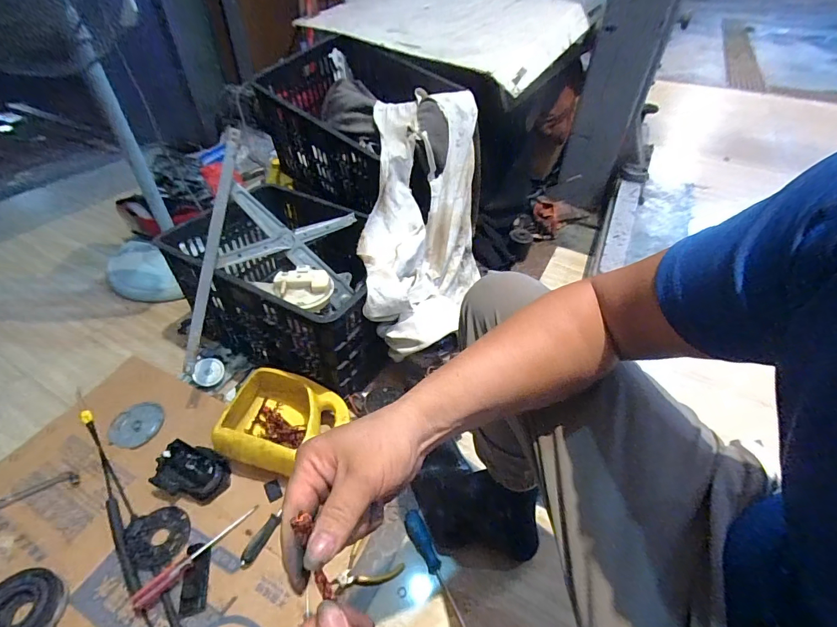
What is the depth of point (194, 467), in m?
0.68
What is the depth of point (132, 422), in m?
0.81
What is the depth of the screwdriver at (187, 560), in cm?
63.9
